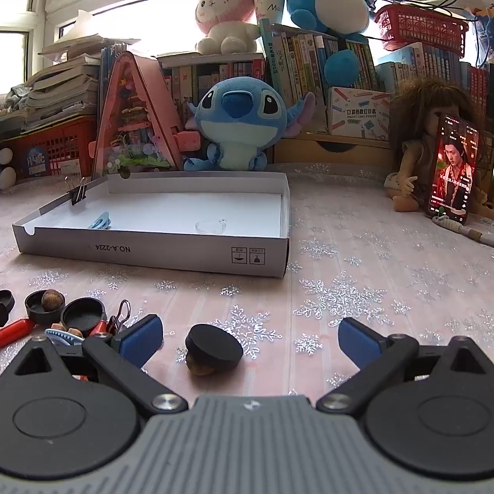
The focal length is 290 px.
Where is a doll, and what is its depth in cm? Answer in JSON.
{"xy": [417, 108], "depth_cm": 37.1}
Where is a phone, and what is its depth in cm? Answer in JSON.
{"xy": [448, 196], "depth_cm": 36.2}
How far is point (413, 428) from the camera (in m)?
0.043
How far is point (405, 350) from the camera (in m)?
0.075
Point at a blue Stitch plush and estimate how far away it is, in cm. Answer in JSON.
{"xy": [242, 115], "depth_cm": 39.8}
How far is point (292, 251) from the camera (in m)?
0.278
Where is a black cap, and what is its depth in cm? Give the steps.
Position in the image: (209, 345)
Endpoints: (187, 335), (239, 360)
Size in the image = √((239 − 187)² + (360 − 335)²) = 58 px
Physical size ≈ 3.2 cm
Depth = focal length × physical size / size in the image = 290 × 3.2 / 58 = 16.0 cm
